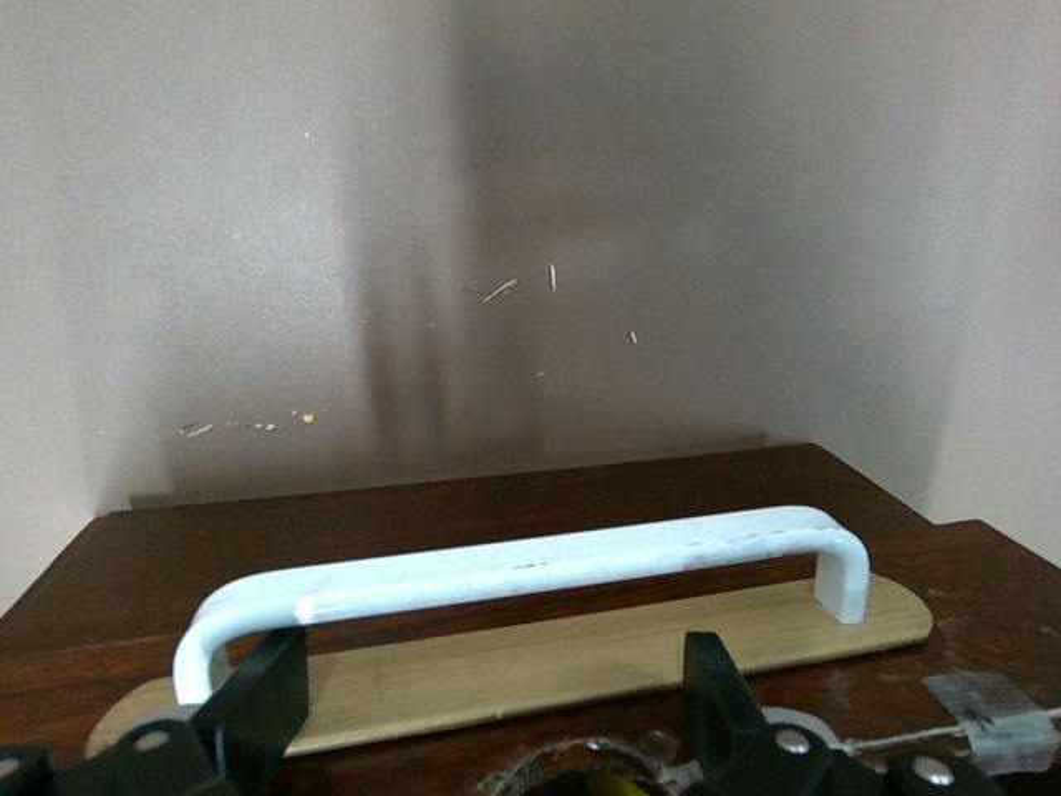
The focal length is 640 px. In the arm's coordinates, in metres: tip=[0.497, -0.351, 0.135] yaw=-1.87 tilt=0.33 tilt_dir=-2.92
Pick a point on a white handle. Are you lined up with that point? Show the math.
White handle: at (370, 587)
Spot straight below the gripper: (495, 648)
Error right in the picture ≈ -0.028 m
Error up in the picture ≈ 0.028 m
Picture right, in the arm's axes = (cos(yaw), sin(yaw)) = (cos(-1.87), sin(-1.87)) = (-0.295, -0.956)
Picture up, in the arm's axes = (-sin(yaw), cos(yaw)) = (0.956, -0.295)
Move = error right × picture right + error up × picture up = -0.028 × (-0.295, -0.956) + 0.028 × (0.956, -0.295) = (0.035, 0.019) m
New position = tip + move = (0.497, -0.351) + (0.035, 0.019) = (0.532, -0.332) m
Length of the move = √(0.035² + 0.019²) = 0.040 m
Lined up (within 0.02 m)? 0.040 ≥ 0.02, so no
